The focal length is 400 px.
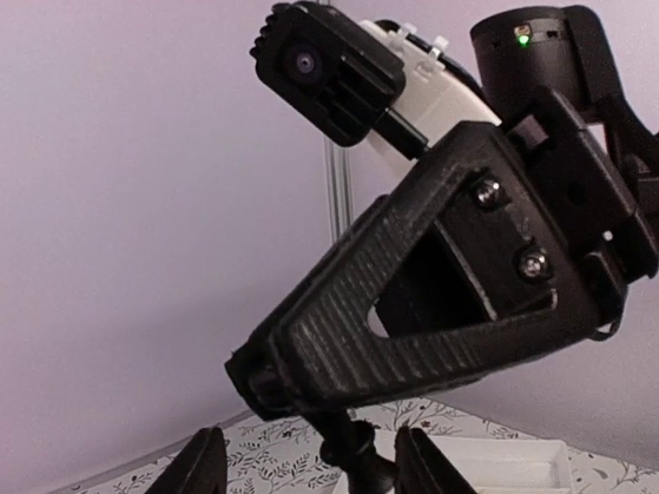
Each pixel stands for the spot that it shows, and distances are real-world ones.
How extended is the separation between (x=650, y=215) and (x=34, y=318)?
1.828ft

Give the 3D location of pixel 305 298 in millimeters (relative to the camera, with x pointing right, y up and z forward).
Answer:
(-4, -9, 73)

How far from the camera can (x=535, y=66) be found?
15.1 centimetres

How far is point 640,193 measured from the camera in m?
0.129

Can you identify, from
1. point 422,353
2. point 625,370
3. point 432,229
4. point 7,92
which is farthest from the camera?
point 625,370

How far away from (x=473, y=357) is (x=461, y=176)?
0.140ft

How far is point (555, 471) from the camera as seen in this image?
1.283ft

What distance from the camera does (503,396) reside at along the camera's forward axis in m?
0.555

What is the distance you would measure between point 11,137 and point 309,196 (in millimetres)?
471

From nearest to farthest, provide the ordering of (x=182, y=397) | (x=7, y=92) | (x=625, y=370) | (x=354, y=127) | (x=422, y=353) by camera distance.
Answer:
(x=422, y=353) < (x=354, y=127) < (x=7, y=92) < (x=625, y=370) < (x=182, y=397)

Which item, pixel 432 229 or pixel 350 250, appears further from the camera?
pixel 432 229

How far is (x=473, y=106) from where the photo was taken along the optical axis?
0.130 m

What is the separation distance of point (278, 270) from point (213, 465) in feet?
1.878

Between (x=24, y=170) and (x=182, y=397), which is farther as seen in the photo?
(x=182, y=397)

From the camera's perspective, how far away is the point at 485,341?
0.078m

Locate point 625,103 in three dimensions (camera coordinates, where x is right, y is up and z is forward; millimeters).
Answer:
(136, 65, 142)

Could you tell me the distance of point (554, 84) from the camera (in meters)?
0.150

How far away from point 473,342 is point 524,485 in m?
0.452

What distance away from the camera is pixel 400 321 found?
0.121 metres

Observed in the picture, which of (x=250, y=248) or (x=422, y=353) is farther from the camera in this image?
(x=250, y=248)

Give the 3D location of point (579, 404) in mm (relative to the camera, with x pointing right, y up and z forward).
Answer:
(354, -221, 463)

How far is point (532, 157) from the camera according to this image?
10.4 centimetres

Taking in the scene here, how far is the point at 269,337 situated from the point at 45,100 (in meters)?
0.481
